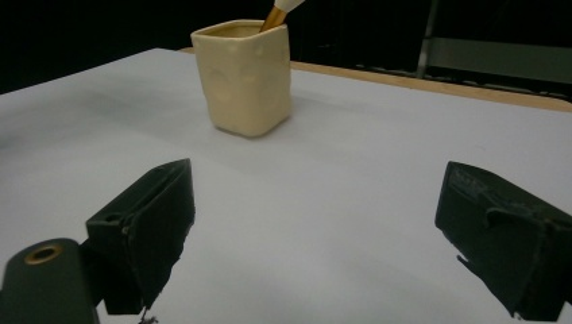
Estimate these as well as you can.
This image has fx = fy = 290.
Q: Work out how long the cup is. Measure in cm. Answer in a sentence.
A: Along its longest axis, the cup measures 14 centimeters.
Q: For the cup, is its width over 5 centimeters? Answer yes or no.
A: Yes
